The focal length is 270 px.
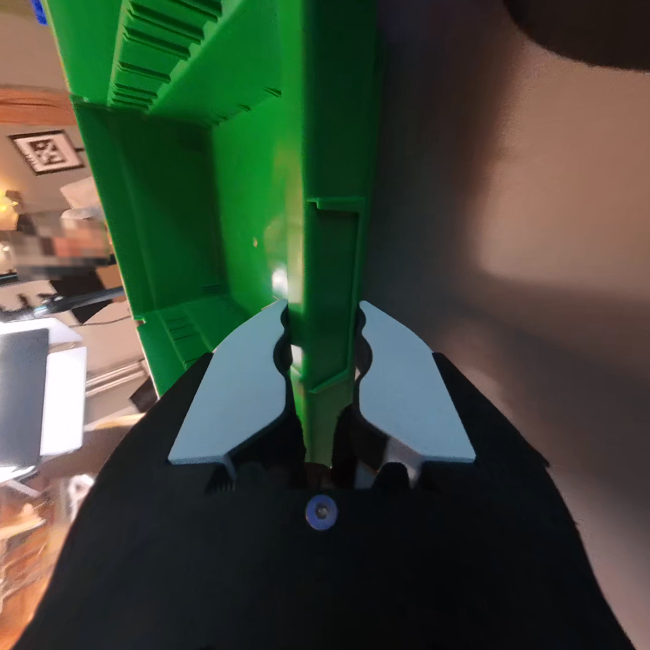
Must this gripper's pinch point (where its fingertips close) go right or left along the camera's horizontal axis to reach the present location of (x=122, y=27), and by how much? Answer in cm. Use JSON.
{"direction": "left", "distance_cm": 10.0}

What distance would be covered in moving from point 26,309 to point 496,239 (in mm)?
804

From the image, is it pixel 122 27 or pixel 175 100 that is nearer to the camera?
pixel 122 27

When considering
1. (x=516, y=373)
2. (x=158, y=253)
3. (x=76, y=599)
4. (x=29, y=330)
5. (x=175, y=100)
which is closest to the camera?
(x=76, y=599)

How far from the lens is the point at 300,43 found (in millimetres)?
72

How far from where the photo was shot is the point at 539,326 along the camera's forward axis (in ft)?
0.31

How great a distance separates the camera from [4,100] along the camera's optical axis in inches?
63.43

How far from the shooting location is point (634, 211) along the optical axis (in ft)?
0.22

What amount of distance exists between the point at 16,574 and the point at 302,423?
5.71 meters

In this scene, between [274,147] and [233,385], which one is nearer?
[233,385]

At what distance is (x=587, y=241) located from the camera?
77 millimetres

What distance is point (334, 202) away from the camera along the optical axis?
9.2 centimetres

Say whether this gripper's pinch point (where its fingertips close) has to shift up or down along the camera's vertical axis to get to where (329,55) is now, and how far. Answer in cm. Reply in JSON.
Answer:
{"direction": "up", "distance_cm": 6.5}

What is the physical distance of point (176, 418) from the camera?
71 millimetres

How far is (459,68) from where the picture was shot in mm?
88

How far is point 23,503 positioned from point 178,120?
222.04 inches

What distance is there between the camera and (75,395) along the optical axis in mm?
620

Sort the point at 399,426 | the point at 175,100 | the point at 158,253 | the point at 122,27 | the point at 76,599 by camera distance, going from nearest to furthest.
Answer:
the point at 76,599 < the point at 399,426 < the point at 122,27 < the point at 175,100 < the point at 158,253

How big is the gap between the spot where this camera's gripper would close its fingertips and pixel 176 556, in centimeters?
11.2

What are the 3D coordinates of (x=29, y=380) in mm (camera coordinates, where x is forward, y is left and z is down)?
(462, 501, 93)

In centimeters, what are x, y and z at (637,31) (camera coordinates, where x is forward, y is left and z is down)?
(5.6, -6.4, -6.1)

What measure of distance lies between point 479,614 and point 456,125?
125 millimetres

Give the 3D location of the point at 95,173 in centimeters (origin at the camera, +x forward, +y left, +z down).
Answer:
(24.9, 21.0, -13.9)

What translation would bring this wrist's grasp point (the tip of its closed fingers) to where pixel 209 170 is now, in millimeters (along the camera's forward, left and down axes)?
(146, 122, -154)

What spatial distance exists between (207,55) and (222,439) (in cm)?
18.0

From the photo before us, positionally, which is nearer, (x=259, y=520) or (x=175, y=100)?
(x=259, y=520)

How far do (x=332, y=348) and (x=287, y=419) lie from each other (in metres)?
0.05
